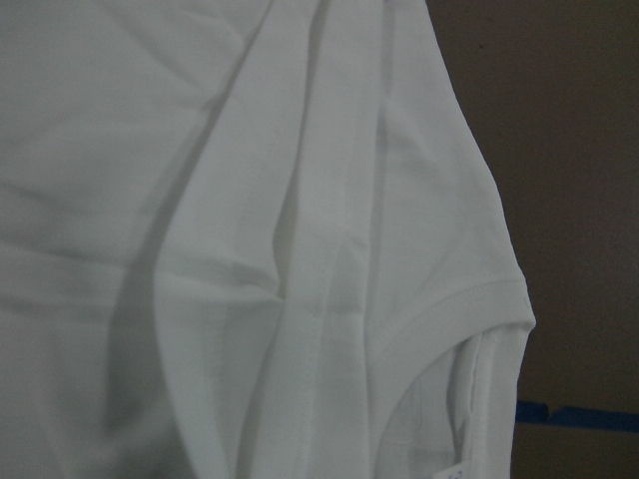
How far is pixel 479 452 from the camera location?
197 millimetres

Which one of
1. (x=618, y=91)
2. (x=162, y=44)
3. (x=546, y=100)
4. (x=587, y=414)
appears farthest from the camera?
(x=618, y=91)

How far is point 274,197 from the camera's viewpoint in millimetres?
178

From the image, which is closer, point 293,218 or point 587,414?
point 293,218

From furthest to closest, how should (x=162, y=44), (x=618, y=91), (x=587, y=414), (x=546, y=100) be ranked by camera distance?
(x=618, y=91)
(x=546, y=100)
(x=587, y=414)
(x=162, y=44)

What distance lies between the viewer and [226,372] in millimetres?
160

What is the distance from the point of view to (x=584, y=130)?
28.0 cm

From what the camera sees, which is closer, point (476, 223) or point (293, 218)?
point (293, 218)

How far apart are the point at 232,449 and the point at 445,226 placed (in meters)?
0.131

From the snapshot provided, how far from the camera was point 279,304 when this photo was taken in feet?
0.561

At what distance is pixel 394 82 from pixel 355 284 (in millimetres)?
101

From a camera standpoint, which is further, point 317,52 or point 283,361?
point 317,52

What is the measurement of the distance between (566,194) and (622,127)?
0.265 feet

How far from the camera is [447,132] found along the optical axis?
0.744ft

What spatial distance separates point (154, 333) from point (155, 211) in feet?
0.136

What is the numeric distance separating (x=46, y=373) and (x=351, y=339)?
104mm

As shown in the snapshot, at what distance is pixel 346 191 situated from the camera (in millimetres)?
194

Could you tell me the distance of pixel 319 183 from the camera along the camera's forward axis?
18.9 centimetres

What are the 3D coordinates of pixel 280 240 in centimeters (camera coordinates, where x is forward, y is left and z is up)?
(17.5, 1.5, -0.1)

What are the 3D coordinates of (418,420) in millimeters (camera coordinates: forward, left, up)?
(190, -40, -75)

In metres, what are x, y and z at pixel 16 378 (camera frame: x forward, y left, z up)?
(0.133, 0.088, -0.041)

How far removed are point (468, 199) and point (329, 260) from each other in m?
0.084

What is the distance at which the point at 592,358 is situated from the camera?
247mm
